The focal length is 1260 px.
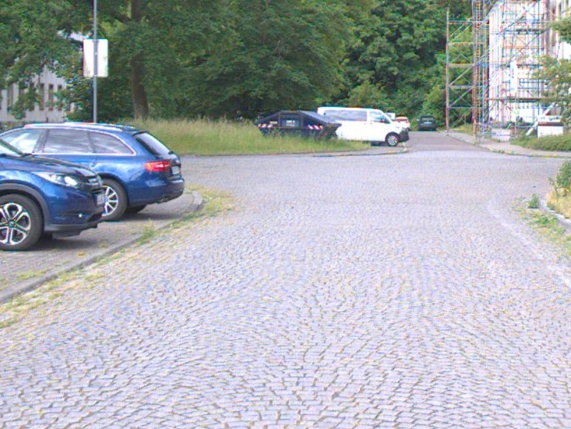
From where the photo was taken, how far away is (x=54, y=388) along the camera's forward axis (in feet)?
24.5

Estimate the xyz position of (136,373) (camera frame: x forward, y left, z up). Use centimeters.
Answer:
(779, 88, -90)

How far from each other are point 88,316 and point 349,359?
9.55 ft

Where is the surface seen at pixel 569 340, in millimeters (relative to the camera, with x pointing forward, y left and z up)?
(9192, -2088, -887)

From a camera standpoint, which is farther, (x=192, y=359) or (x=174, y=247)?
(x=174, y=247)

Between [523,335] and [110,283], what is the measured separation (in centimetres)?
478

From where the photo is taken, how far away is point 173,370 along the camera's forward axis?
771 centimetres

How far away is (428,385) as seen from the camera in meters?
7.35

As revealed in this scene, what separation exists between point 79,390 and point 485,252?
8583 millimetres

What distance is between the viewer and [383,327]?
936cm

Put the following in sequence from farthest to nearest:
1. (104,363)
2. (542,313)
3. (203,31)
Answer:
1. (203,31)
2. (542,313)
3. (104,363)

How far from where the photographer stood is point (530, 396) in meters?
7.15

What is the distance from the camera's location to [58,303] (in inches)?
454

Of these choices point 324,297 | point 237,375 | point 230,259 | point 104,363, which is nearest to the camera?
point 237,375

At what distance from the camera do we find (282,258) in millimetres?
14407

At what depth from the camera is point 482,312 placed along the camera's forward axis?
1016 centimetres

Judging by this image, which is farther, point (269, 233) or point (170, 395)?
point (269, 233)

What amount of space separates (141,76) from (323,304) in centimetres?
6287

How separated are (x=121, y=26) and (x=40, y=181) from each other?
58.4 meters

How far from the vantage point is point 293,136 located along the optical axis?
181 feet

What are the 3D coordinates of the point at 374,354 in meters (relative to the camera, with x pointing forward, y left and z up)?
(8.23, -0.58, -0.86)

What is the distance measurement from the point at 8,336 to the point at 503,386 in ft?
13.0

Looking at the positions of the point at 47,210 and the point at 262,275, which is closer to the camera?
the point at 262,275
